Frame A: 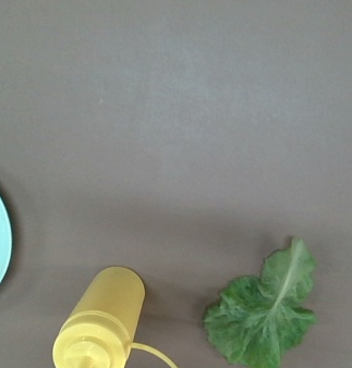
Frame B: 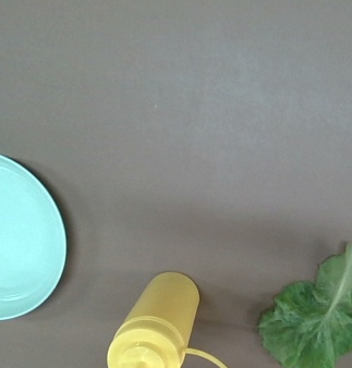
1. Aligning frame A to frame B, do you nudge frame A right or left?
right
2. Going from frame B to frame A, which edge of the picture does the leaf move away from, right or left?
right
